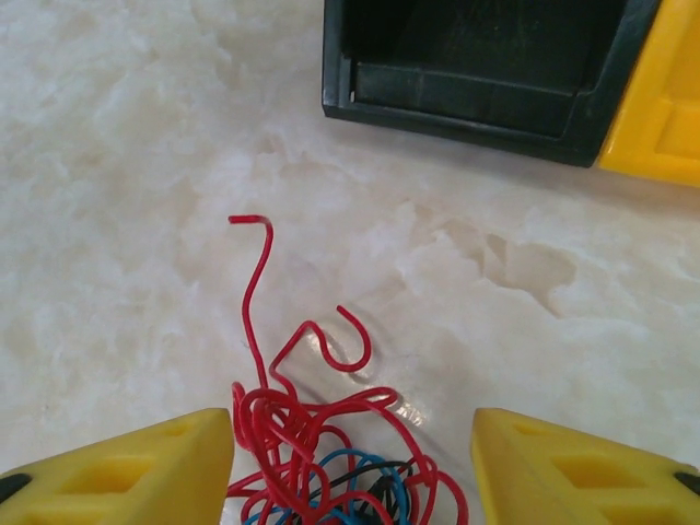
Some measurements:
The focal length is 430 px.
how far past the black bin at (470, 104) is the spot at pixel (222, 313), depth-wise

3.3 cm

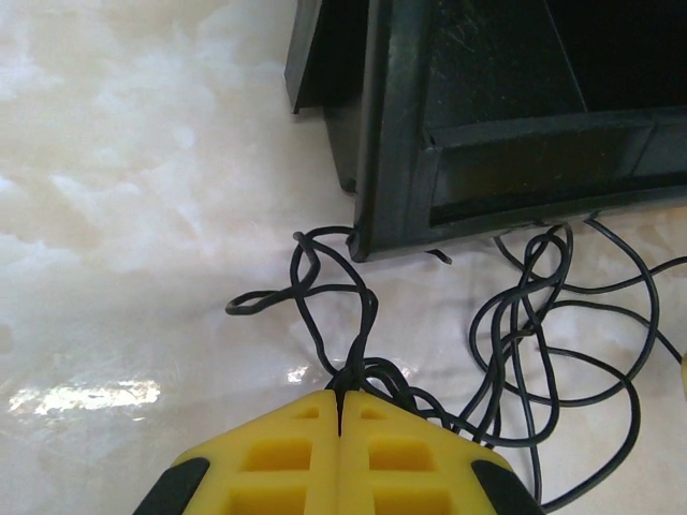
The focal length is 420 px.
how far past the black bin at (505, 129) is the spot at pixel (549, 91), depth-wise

6.2 cm

